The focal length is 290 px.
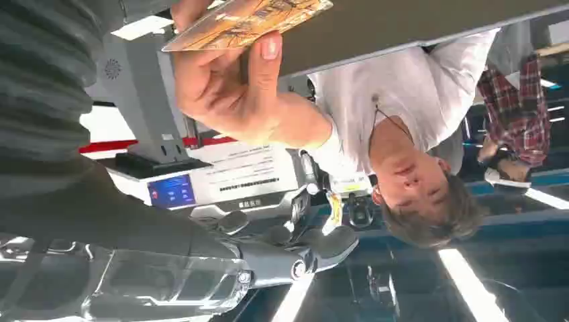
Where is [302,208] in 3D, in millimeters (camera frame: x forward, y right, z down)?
(5065, 301, 798)

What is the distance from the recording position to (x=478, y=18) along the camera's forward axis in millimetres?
183

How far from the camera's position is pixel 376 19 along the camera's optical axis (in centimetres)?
20.2

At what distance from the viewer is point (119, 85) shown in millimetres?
1328

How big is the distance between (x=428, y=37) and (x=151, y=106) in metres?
1.378

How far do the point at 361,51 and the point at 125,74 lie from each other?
4.545 feet

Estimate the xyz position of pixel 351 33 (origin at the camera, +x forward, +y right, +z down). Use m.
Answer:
(0.204, 0.047, -0.092)

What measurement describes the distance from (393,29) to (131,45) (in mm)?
1432

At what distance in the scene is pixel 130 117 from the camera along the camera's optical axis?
1346 millimetres

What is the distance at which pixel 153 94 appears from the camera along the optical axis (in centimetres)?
137.7

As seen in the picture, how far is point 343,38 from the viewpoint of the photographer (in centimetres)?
20.5

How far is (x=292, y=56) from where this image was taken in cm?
21.3

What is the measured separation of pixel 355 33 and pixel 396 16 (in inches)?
1.17

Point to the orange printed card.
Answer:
(245, 20)

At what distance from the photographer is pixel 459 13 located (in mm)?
187
